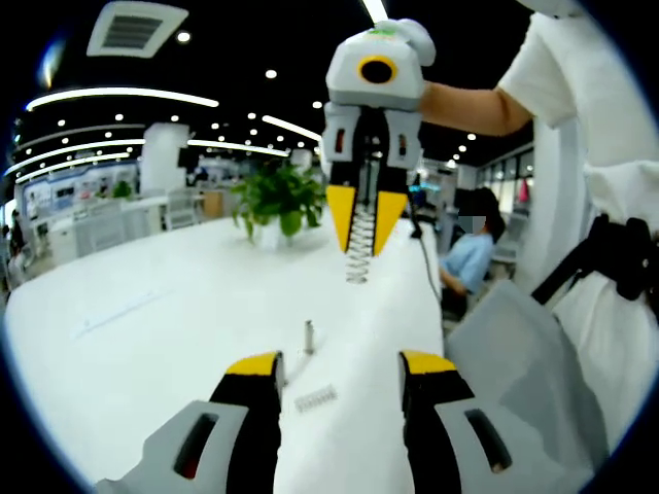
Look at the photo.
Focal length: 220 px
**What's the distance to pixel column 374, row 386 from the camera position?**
25.2 centimetres

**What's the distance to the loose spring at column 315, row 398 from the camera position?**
22.7 centimetres

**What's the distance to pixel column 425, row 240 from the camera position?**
110.8 centimetres

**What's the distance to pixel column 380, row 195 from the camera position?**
15.3 centimetres

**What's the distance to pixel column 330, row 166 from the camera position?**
16.2 centimetres

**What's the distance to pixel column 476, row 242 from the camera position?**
94.3 centimetres

